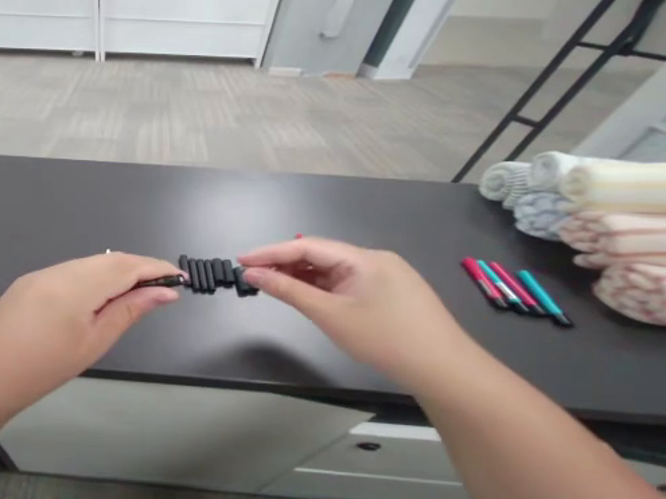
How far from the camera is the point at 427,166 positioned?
2.19 m

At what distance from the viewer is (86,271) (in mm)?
216

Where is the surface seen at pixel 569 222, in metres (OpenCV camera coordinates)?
(0.228, -0.047, 0.601)

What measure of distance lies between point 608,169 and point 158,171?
1.60 metres

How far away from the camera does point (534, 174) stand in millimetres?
656

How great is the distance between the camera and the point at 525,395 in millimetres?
296

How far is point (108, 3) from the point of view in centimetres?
209.7

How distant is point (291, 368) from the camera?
39.6 centimetres

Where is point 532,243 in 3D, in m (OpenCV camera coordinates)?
(0.218, -0.018, 0.671)

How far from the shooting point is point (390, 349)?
0.29 m

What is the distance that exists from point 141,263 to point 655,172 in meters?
0.53

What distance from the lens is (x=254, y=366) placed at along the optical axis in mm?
389

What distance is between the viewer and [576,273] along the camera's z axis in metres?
0.63

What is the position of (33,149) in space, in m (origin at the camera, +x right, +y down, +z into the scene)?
(-1.179, -0.528, 1.395)
